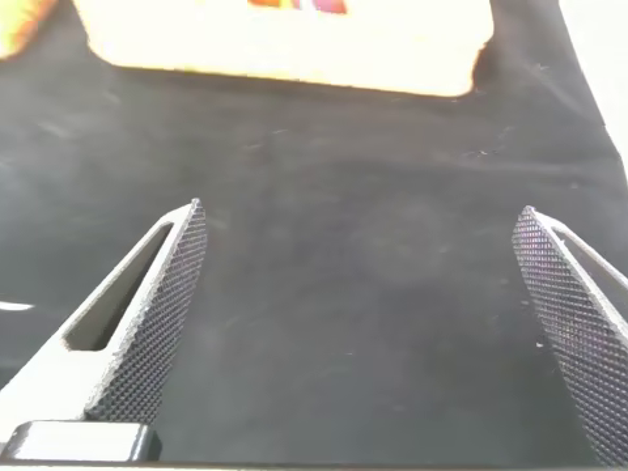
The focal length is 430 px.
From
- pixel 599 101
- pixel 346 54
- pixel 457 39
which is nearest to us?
pixel 457 39

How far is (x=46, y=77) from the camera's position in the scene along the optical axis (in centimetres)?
43.9

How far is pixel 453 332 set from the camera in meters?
0.295

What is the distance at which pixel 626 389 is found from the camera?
0.083 metres

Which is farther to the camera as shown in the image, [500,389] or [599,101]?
[599,101]

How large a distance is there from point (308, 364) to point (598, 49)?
50.3 centimetres

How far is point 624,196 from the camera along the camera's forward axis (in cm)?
36.6

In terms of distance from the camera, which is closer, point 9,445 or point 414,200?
point 9,445

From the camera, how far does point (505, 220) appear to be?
35.0cm

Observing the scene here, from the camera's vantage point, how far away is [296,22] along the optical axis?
0.389 meters

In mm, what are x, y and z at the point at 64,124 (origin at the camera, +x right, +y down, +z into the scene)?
(-232, -103, 403)

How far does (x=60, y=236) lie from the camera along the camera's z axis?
0.335 meters

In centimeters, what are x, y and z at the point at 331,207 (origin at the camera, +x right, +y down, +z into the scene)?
(1.5, -2.3, 35.5)

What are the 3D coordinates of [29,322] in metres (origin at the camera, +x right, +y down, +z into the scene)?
(-0.196, 0.060, 0.296)

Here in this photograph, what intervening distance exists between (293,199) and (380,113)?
0.453 feet

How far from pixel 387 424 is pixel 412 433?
0.052 ft

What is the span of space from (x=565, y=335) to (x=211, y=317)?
240 mm

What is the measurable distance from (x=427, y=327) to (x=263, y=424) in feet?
0.419

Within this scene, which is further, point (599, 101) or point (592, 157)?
point (599, 101)

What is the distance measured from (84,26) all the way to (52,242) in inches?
11.58

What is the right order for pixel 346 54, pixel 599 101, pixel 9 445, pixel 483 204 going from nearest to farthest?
pixel 9 445 < pixel 483 204 < pixel 346 54 < pixel 599 101

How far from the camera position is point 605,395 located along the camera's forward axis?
8.8cm

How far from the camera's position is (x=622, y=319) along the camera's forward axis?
0.288 feet
